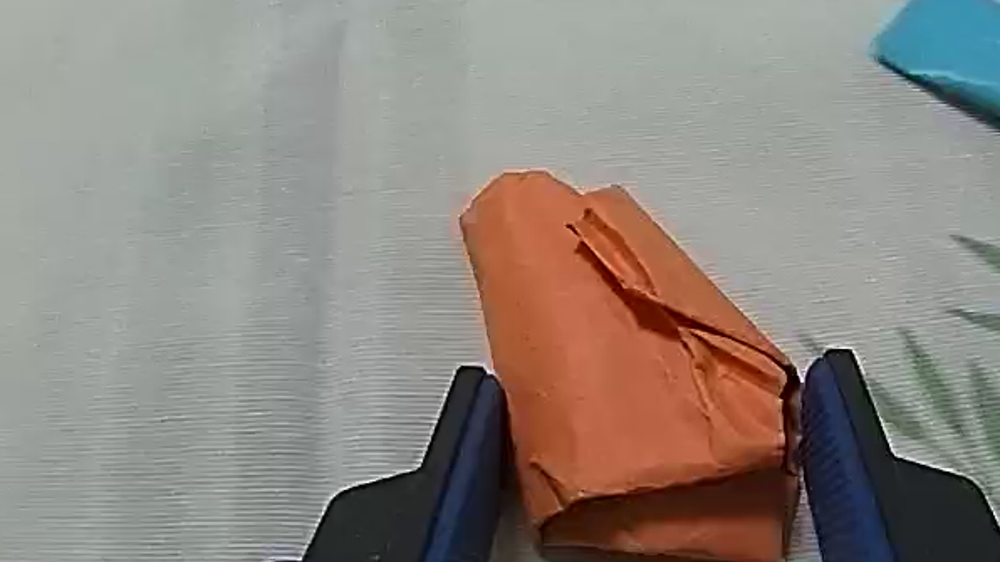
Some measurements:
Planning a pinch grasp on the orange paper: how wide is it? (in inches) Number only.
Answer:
1.2
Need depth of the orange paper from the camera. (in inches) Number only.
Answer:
4.4
